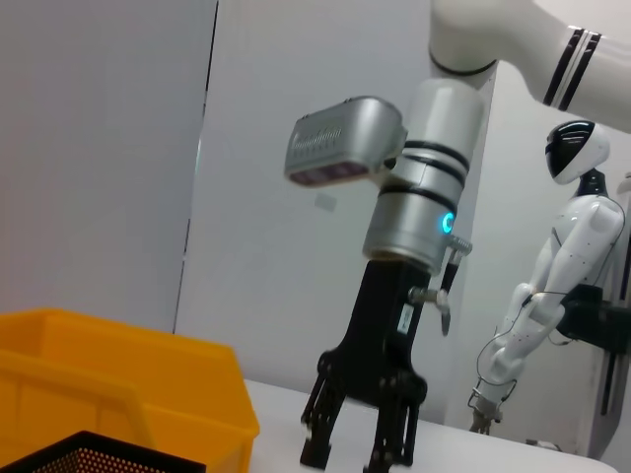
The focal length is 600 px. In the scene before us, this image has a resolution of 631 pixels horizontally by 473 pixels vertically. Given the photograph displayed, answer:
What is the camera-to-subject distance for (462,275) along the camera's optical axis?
829mm

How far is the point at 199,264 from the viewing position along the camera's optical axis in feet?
2.92

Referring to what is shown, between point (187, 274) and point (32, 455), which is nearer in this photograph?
point (32, 455)

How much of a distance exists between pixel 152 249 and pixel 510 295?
83.37 inches

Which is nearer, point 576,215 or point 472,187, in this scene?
point 472,187

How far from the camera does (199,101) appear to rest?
0.88m

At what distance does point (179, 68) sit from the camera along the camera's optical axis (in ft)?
2.65

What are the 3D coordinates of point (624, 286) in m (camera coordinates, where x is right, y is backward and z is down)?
(0.984, -1.895, 0.146)

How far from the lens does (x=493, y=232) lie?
2.60 meters

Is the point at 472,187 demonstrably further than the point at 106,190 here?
Yes

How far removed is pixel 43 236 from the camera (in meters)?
0.60

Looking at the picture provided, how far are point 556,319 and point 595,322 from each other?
0.15 metres

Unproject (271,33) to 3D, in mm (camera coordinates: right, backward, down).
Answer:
(-54, -869, -296)

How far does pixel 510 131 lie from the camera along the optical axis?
2.58m

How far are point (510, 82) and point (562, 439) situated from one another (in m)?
1.54

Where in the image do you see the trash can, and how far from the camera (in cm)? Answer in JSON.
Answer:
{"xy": [117, 383], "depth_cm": 36.7}

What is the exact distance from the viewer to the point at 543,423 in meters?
2.61

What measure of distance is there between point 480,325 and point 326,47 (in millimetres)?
2025
